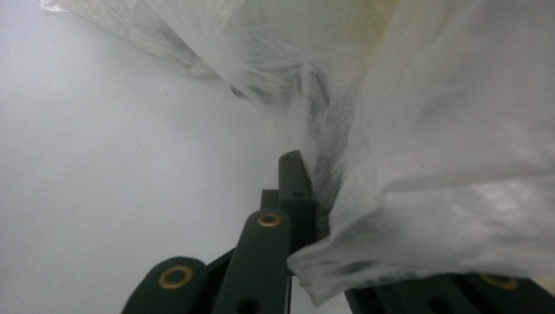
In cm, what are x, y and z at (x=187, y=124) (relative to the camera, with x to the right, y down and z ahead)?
(-4.0, -1.5, 12.8)

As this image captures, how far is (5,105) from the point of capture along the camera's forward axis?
4.47 inches

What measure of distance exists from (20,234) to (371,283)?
0.384 feet

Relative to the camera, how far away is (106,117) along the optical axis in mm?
121

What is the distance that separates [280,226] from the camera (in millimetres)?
70

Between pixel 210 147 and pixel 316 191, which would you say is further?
pixel 210 147

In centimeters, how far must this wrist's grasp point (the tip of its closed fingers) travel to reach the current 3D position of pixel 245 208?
2.8

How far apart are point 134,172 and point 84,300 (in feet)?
0.156

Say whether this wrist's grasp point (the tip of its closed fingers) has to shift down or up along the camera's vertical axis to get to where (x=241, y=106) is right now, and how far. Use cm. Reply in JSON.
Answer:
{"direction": "up", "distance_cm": 2.9}

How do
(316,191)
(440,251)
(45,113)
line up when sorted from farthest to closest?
(45,113) > (316,191) > (440,251)

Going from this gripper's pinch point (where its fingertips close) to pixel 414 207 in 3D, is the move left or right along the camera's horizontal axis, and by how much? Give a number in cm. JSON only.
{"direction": "right", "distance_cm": 2.3}

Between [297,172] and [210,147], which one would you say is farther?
[210,147]

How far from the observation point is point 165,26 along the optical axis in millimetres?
122

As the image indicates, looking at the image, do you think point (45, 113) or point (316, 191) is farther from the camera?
point (45, 113)

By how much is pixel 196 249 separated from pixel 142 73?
3.32 inches

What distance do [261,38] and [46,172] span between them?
10.5 centimetres

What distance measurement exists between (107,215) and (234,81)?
7.5 centimetres

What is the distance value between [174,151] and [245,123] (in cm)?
3.3

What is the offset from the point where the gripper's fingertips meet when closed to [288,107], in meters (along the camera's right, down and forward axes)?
(-0.005, -0.029, 0.010)

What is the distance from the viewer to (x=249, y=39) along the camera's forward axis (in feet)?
0.436

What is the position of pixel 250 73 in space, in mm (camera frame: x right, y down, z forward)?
(-12, -38, 130)

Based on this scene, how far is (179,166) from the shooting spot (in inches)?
4.72

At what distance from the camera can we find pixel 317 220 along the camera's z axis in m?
0.085

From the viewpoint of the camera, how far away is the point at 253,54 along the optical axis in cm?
13.2

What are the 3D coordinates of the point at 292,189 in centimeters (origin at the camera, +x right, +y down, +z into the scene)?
(0.4, 1.0, 8.6)

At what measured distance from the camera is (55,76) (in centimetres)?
12.2

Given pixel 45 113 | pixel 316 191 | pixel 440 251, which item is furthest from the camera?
pixel 45 113
